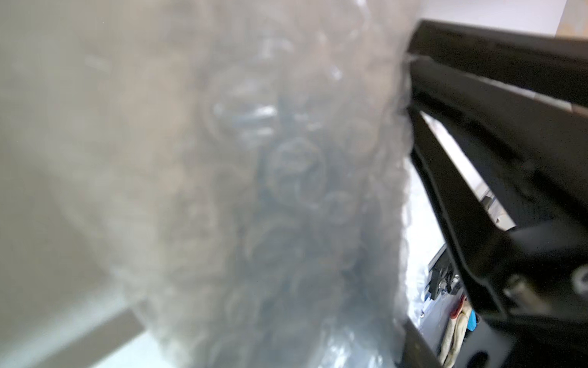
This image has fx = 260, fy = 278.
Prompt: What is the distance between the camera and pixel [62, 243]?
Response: ~7 cm

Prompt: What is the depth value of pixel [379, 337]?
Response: ~8 cm

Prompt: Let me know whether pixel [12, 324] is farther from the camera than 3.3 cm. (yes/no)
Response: yes

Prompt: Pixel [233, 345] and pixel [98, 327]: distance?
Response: ~4 cm

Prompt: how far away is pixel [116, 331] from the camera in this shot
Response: ~9 cm

